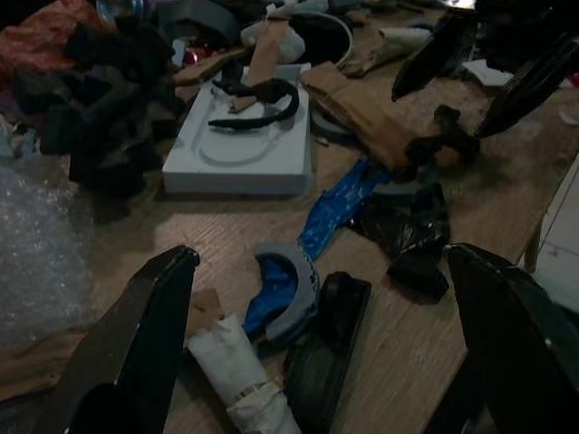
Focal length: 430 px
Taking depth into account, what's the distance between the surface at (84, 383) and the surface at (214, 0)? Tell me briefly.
The distance is about 55 cm.
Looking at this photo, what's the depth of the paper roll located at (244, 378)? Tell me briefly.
Approximately 19 cm.
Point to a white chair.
No white chair in view, so I can't say.
